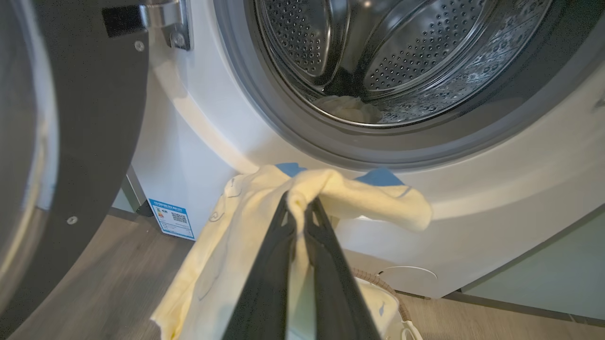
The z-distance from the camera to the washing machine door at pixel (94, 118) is 6.7 inches.
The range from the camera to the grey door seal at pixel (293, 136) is 11.1 inches.
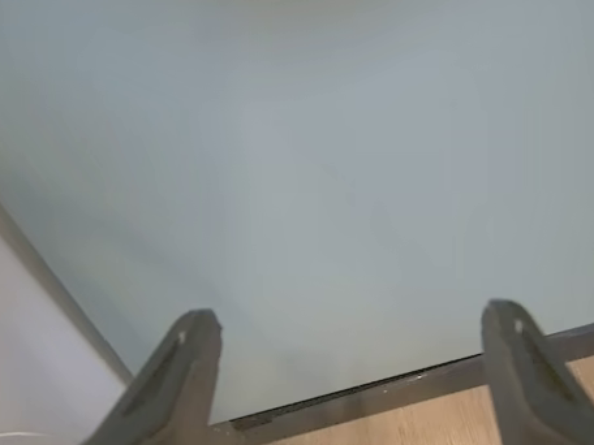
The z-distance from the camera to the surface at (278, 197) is 13.4 inches.
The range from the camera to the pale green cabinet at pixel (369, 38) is 11.2 inches.
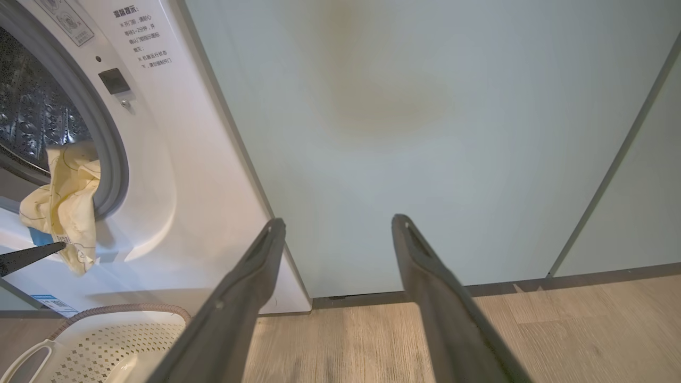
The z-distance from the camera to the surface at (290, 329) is 20.5 inches.
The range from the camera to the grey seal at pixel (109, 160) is 12.0 inches.
